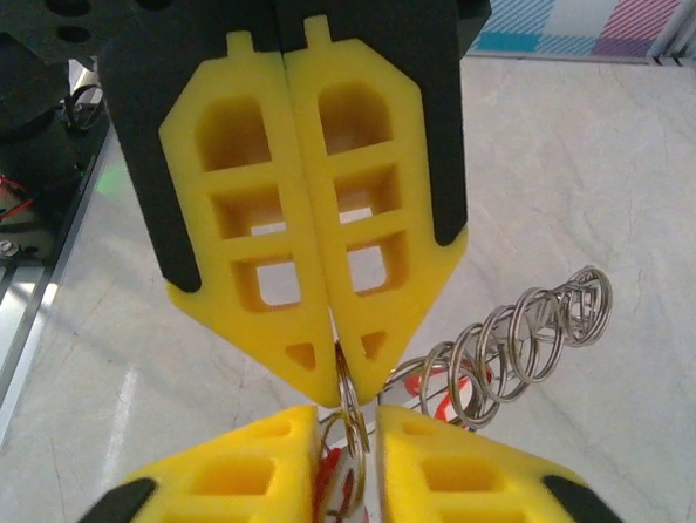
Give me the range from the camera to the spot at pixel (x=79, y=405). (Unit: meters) 0.312 m
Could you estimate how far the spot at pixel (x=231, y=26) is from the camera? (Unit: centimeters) 6.3 cm
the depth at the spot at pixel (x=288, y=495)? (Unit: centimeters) 6.0 cm
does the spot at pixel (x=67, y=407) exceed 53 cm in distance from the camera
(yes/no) no
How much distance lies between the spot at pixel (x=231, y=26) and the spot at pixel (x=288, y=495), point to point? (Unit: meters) 0.064 m
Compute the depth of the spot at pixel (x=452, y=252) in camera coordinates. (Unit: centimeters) 7.7 cm
